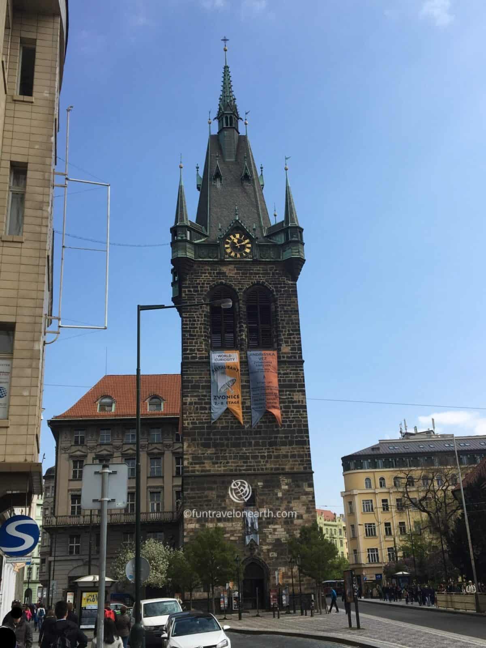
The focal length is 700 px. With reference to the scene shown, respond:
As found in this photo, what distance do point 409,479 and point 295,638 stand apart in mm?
37817

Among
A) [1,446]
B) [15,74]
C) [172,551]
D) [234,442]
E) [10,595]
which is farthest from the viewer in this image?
[172,551]

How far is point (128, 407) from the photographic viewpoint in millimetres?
66438

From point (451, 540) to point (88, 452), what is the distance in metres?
33.7

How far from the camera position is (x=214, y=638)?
1595 cm

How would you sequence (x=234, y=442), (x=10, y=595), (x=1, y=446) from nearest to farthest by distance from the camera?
(x=1, y=446) < (x=10, y=595) < (x=234, y=442)

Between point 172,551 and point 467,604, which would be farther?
point 172,551

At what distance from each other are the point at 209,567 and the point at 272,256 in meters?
22.5

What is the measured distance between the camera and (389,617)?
33.0m

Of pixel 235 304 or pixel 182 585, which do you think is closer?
pixel 182 585

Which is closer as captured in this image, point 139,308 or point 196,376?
point 139,308

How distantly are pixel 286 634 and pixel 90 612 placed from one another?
22.7ft

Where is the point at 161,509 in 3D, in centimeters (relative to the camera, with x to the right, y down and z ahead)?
(-717, 1639, 6188)

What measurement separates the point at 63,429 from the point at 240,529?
2665cm

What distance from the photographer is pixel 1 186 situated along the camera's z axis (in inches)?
625

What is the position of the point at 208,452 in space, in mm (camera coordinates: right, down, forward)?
(-2194, 8271, 44938)

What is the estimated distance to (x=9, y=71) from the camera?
17.1 metres

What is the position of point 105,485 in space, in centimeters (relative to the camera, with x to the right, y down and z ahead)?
(-208, 244, 1059)

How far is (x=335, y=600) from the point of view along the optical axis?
39688 mm

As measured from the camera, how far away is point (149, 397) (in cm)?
6744

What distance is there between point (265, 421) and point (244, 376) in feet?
11.0

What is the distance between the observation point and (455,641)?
19703mm

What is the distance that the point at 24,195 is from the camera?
16.3 meters
